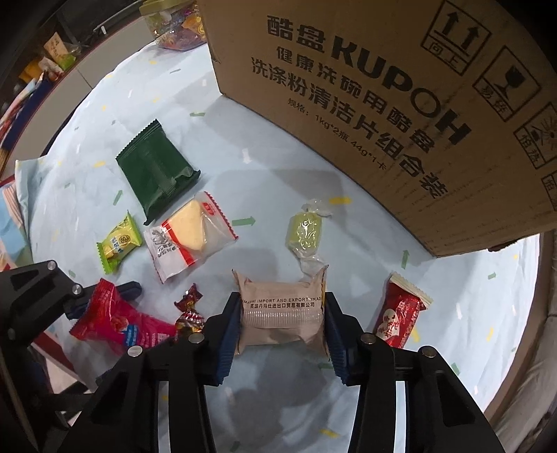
Q: How much distance separates the camera from pixel [208, 185]?
A: 14.3 cm, roughly.
Q: How much distance separates the camera from pixel [198, 157]?
A: 14.8 cm, roughly.
Q: How much distance separates the camera from pixel [315, 300]?
A: 10.0 cm, roughly.
Q: How much distance separates the camera from pixel [281, 88]?
A: 10.8 cm, roughly.
Q: How much distance separates the camera from pixel [361, 191]?
A: 14.2 cm, roughly.
Q: How much distance separates the camera from pixel [399, 185]?
A: 10.7 cm, roughly.
Q: Give the depth of pixel [407, 374] relative to the camera.
A: Close to 6.2 cm.
Q: How far would I have to move to get from pixel [407, 374] to pixel [315, 300] in a straight line?
A: The distance is about 5.6 cm.
